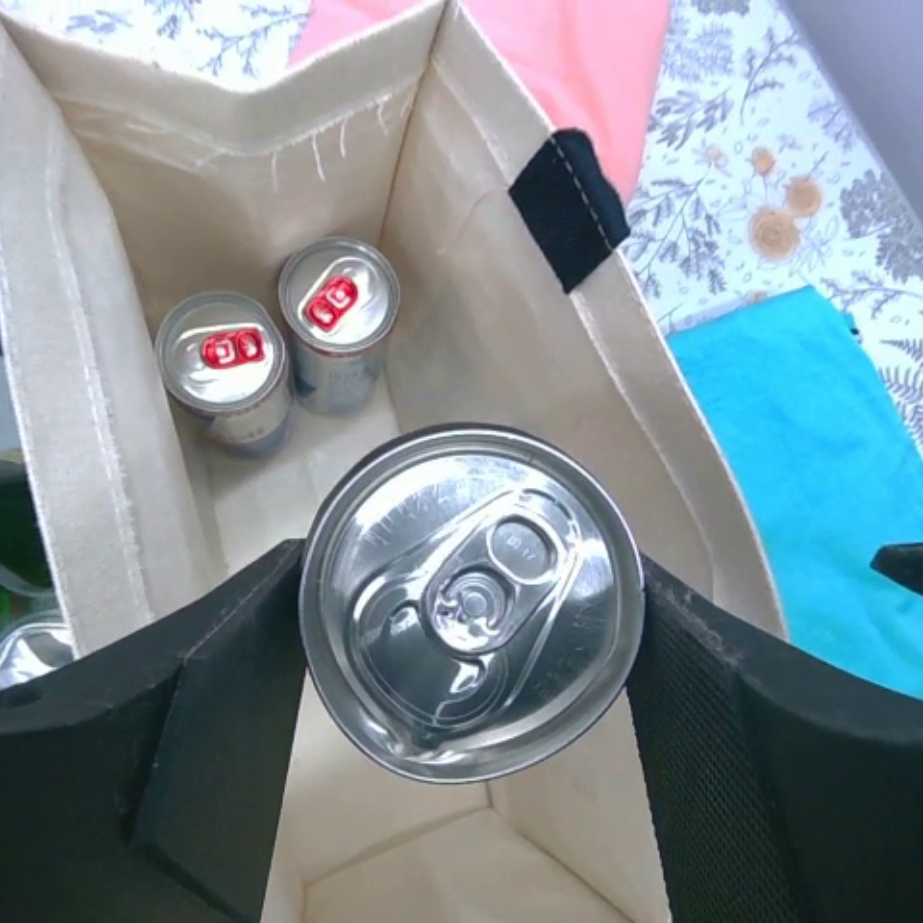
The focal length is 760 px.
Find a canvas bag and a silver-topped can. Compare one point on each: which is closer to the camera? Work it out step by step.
Canvas bag: at (147, 187), depth ≈ 25.4 cm
Silver-topped can: at (472, 591), depth ≈ 11.5 cm
Comparison: 11.5 < 25.4
Answer: silver-topped can
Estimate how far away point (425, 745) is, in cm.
11.6
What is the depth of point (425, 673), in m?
0.115
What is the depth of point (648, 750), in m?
0.118
